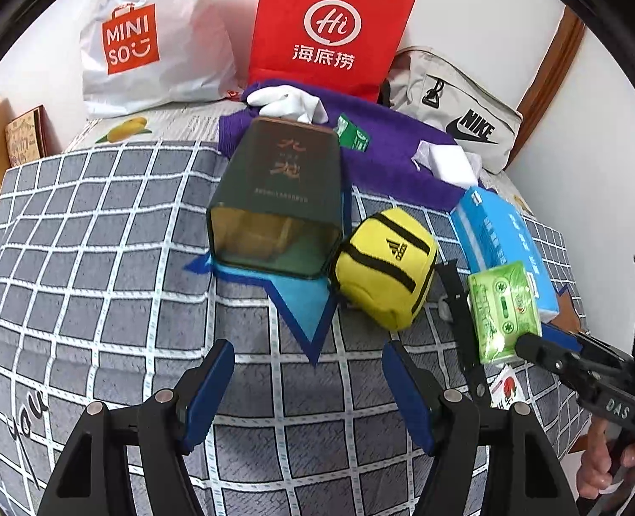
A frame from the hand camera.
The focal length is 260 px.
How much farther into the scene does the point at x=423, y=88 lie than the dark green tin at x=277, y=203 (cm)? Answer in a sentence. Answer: The point at x=423, y=88 is farther from the camera than the dark green tin at x=277, y=203 by 23.2 centimetres.
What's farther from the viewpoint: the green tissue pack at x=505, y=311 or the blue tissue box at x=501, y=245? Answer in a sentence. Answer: Ranking the green tissue pack at x=505, y=311 and the blue tissue box at x=501, y=245 by depth, the farther comes out as the blue tissue box.
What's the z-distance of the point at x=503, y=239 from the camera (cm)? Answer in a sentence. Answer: From the viewpoint of this photo, the point at x=503, y=239 is 20.8 centimetres away.
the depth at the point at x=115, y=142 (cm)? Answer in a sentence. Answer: The point at x=115, y=142 has a depth from the camera of 23.3 centimetres.
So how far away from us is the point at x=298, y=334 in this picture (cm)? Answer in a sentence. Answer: The z-distance from the camera to the point at x=298, y=334 is 16.3 centimetres.
